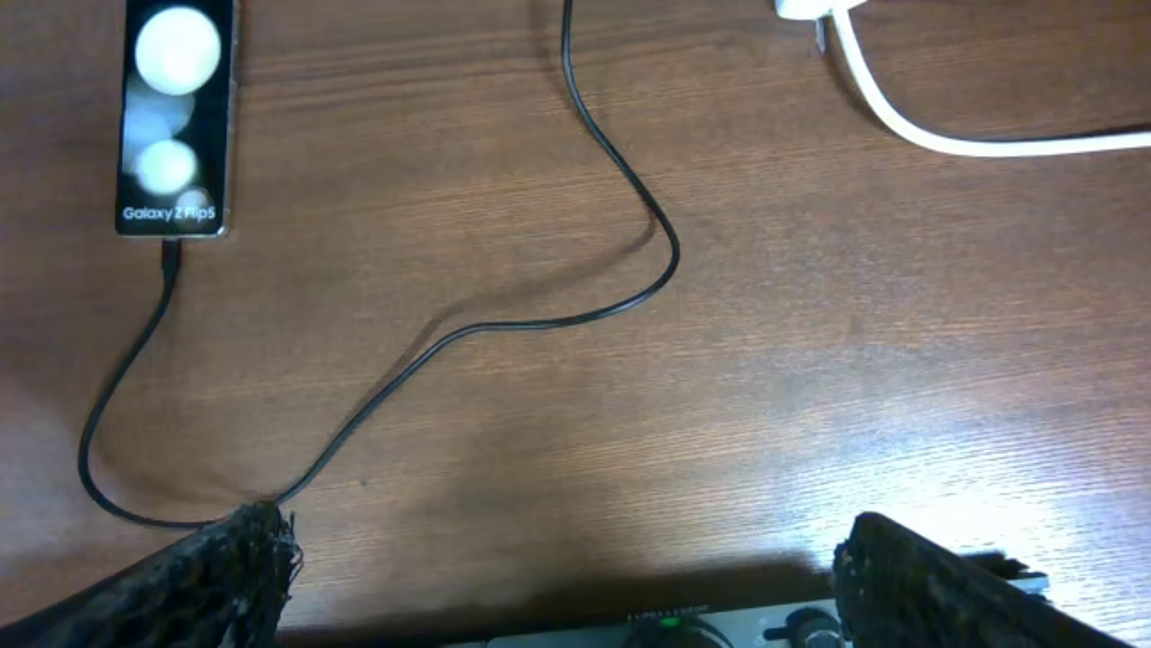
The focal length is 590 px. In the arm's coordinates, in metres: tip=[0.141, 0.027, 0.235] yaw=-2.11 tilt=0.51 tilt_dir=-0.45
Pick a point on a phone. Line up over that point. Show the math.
Phone: at (182, 36)
Going straight down, the gripper lands at: (592, 417)
Offset right in the picture ≈ -0.260 m
Offset up in the picture ≈ 0.236 m
Picture right, in the arm's axes = (cos(yaw), sin(yaw)) = (cos(-2.11), sin(-2.11)) = (-0.513, -0.858)
Picture up, in the arm's axes = (-sin(yaw), cos(yaw)) = (0.858, -0.513)
Move = offset right × picture right + offset up × picture up = -0.260 × (-0.513, -0.858) + 0.236 × (0.858, -0.513) = (0.336, 0.102) m
Goal = tip + move = (0.141, 0.027) + (0.336, 0.102) = (0.477, 0.129) m
Length of the move = √(0.336² + 0.102²) = 0.351 m
Already lined up (within 0.02 m)? 0.351 ≥ 0.02, so no
